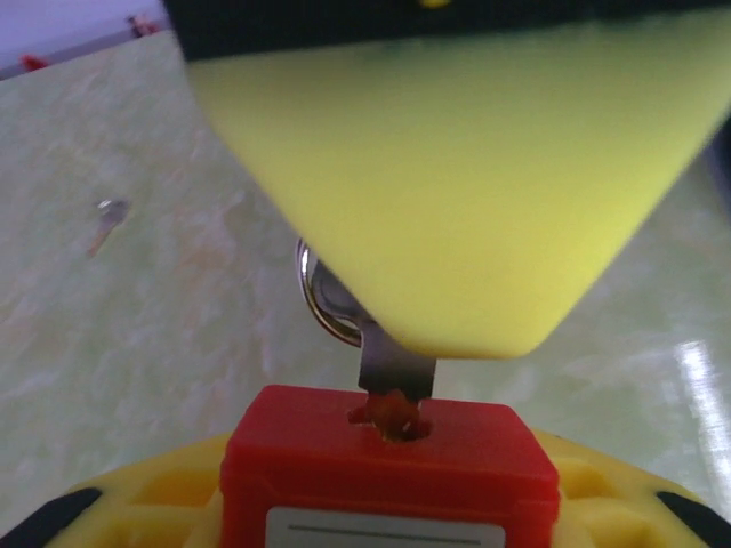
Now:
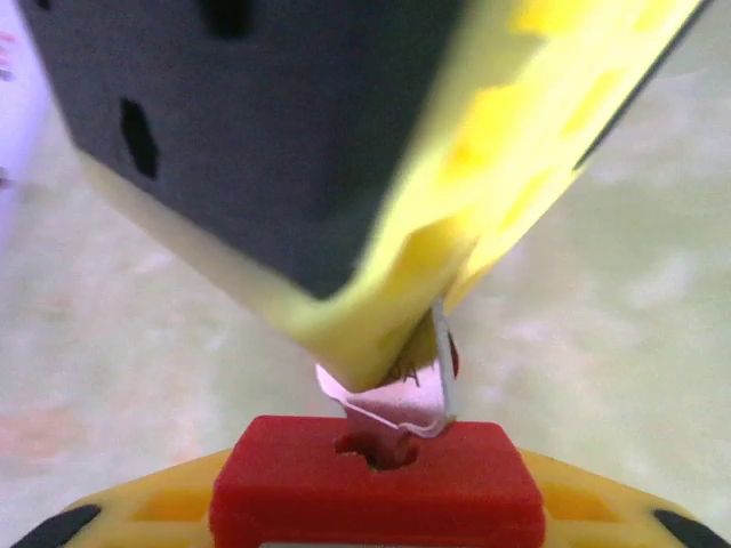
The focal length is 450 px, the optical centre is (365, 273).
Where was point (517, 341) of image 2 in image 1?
hidden
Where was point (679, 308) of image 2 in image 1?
[527, 409]
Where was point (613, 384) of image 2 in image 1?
hidden
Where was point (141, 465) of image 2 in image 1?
out of view
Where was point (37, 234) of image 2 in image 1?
out of view
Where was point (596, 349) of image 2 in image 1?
hidden
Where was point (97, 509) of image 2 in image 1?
on the gripper
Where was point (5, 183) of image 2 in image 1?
out of view
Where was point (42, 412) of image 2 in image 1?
out of view
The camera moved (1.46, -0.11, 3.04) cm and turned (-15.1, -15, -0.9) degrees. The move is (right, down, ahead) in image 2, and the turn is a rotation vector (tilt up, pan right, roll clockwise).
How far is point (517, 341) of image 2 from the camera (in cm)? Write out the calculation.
Same point in image 1: hidden, so can't triangulate
Depth: about 18.3 cm
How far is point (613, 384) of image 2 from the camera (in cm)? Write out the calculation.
Same point in image 1: hidden, so can't triangulate
Depth: about 16.1 cm
